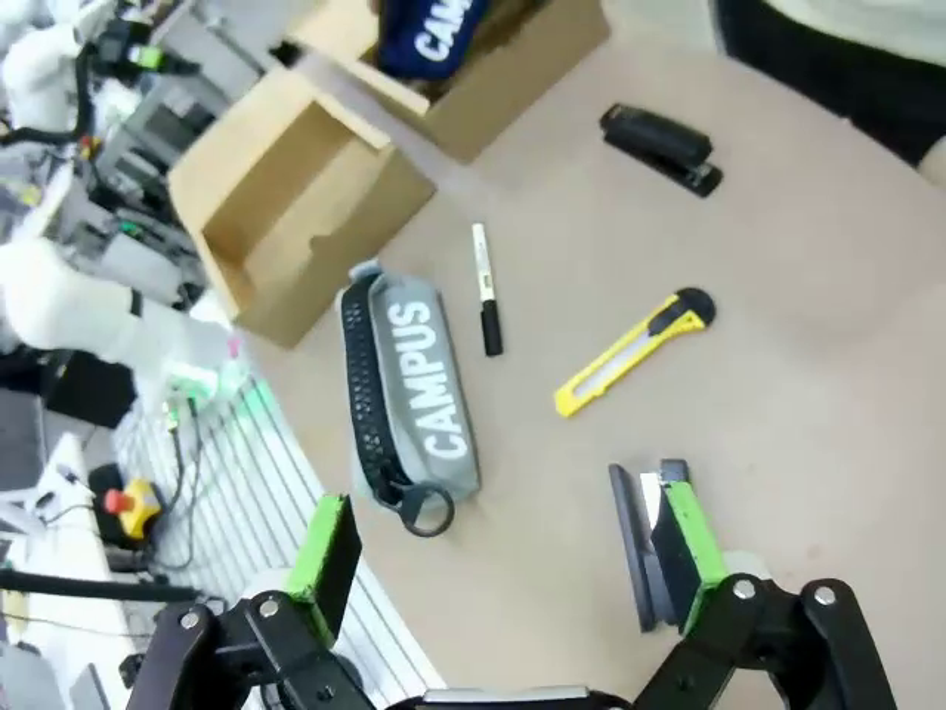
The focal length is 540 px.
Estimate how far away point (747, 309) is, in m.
0.377
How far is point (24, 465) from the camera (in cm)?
270.4
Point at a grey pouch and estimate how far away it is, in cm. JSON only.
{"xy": [411, 437], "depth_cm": 39.7}
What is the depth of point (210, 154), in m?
0.653
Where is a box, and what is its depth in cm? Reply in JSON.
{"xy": [290, 193], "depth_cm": 64.2}
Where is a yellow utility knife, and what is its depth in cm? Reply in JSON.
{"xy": [688, 311], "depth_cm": 38.8}
